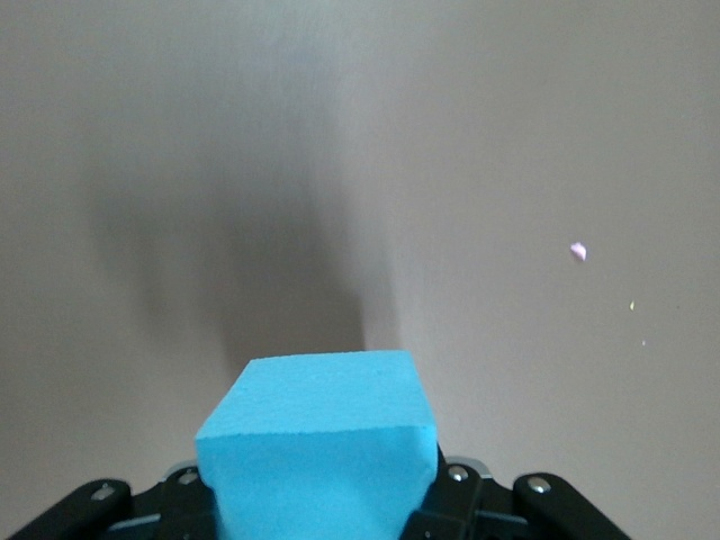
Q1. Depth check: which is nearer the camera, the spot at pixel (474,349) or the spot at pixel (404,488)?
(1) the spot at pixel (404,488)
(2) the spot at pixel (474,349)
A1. 1

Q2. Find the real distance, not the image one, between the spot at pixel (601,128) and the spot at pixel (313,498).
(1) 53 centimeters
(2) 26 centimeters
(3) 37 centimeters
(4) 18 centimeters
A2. 2

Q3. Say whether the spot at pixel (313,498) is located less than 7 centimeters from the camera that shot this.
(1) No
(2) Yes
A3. 1

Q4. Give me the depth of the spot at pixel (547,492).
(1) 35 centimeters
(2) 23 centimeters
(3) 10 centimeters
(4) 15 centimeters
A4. 3

